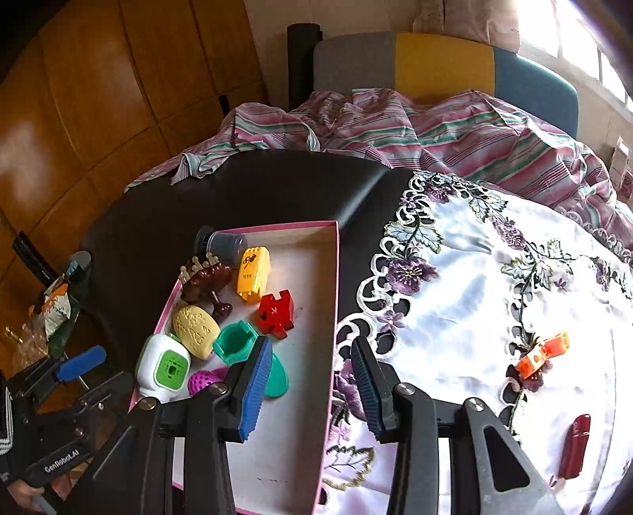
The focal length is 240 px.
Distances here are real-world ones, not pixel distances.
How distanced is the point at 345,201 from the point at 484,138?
1.460 ft

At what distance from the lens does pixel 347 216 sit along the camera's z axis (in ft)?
1.141

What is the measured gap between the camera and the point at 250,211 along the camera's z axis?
15.68 inches

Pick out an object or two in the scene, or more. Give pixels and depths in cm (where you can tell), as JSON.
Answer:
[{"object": "dark red capsule", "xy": [576, 446]}, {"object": "white embroidered cloth", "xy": [467, 301], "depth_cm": 22.4}]

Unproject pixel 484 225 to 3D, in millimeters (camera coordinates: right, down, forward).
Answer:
(260, -77, 292)

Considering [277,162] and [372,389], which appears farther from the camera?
[277,162]

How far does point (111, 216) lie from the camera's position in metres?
0.580

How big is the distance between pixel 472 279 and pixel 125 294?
1.688ft

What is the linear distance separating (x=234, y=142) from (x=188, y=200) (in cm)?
25.5

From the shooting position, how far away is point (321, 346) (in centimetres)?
21.8

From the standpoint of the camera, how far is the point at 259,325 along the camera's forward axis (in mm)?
243

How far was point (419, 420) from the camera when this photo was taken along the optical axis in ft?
0.195

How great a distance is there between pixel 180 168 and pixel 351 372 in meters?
0.656

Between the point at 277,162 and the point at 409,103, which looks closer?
the point at 277,162

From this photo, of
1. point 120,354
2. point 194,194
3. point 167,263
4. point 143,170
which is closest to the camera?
point 120,354

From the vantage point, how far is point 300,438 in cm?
16.7

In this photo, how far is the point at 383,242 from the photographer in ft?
0.957

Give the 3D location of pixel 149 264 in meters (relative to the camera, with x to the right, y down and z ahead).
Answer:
(-0.286, -0.021, 0.362)
